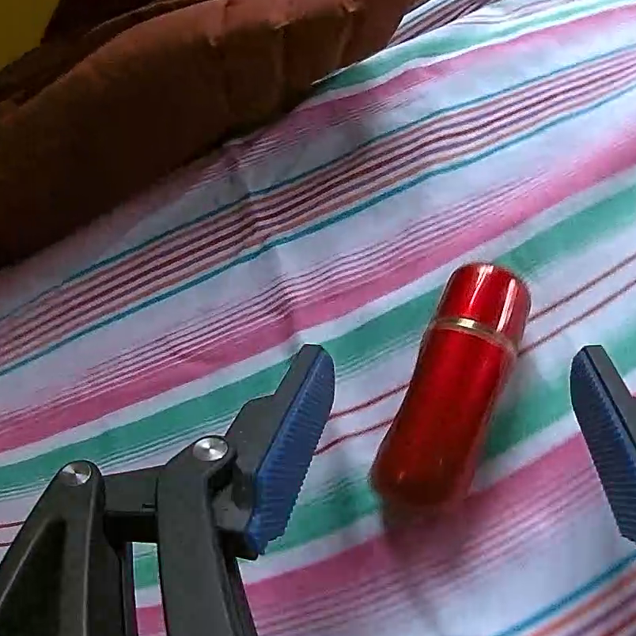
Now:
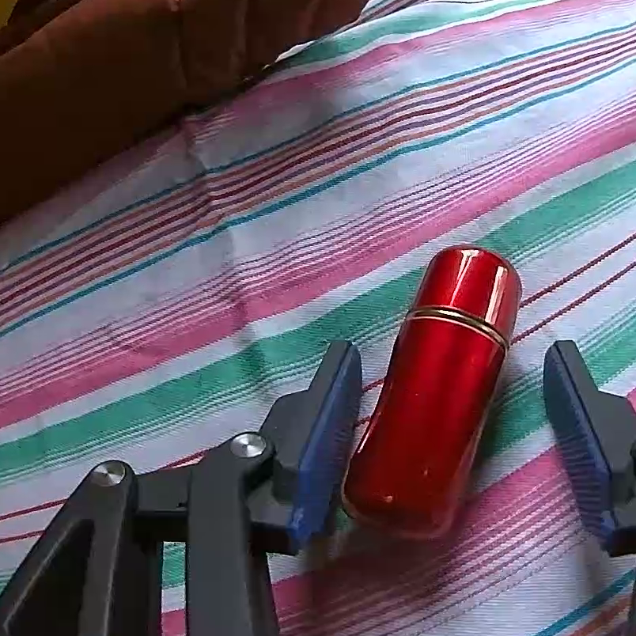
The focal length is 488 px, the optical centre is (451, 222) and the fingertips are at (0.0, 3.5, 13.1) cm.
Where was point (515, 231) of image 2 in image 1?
[535, 246]
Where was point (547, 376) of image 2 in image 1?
[575, 379]
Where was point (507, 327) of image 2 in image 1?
[517, 335]
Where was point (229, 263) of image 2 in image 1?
[276, 279]
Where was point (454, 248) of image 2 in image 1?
[472, 264]
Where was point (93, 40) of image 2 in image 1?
[139, 73]
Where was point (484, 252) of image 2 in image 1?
[497, 268]
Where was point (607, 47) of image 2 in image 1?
[623, 65]
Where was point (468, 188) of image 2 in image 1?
[494, 207]
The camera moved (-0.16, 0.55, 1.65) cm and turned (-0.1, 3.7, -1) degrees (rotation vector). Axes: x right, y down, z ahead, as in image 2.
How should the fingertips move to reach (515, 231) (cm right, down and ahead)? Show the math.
In image 1: (535, 246)
Lens distortion: small
With the camera's turn undone = (535, 246) rotated by (0.1, -3.7, 1) degrees = (502, 246)
Disparity in y = 246 - 231 = 15 px
Pixels from centre = 246 - 222 = 24 px
Depth = (focal length · move down - pixels from centre · move ahead) / disparity = (488 · 0.55 - 24 · 1.65) / 15 = (268.4 - 39.6) / 15 = 228.8 / 15 = 15.3 cm
Right of the camera = (x - centre x) · depth / focal length = (515 - 451) · 15.3 / 488 = 2.0 cm
Down from the camera = (y - centre y) · depth / focal length = (231 - 222) · 15.3 / 488 = 0.3 cm
From the fingertips = (right, down, depth) - fingertips = (2.0, 0.3, 15.3) - (0.0, 3.5, 13.1) = (2.0, -3.2, 2.2) cm
Between the fingers? no
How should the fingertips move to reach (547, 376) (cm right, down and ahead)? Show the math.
In image 1: (575, 379)
Lens distortion: small
With the camera's turn undone = (575, 379) rotated by (0.1, -3.7, 1) degrees = (539, 378)
Disparity in x = 539 - 547 = -8 px, too small to triangulate
Depth ≈ 11.3 cm
Right of the camera ≈ 2.3 cm
Down from the camera ≈ 3.7 cm
From the fingertips = (right, down, depth) - fingertips = (2.3, 3.7, 11.3) - (0.0, 3.5, 13.1) = (2.3, 0.2, -1.8) cm
Between the fingers? maybe
